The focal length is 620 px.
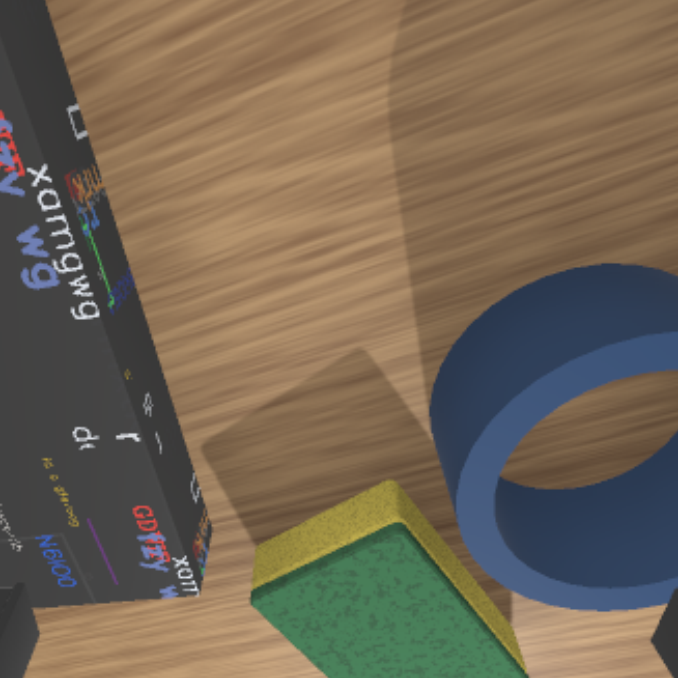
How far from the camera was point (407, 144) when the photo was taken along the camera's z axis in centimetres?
18.5

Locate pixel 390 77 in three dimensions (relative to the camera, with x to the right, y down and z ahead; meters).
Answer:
(0.012, -0.068, 0.178)

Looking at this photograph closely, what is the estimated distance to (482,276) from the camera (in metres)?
0.203

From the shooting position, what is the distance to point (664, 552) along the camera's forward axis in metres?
0.204

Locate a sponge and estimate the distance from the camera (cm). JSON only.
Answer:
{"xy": [388, 612], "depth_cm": 22.4}

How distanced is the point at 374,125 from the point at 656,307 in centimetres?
8.8

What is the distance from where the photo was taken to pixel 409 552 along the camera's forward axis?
211mm

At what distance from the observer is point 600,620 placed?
271 mm

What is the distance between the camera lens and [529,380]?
16.6cm

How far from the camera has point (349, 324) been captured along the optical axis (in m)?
0.208

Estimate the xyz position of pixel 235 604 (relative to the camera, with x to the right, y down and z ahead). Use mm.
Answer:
(-46, 120, 263)

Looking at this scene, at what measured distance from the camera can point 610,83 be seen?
18.2 cm
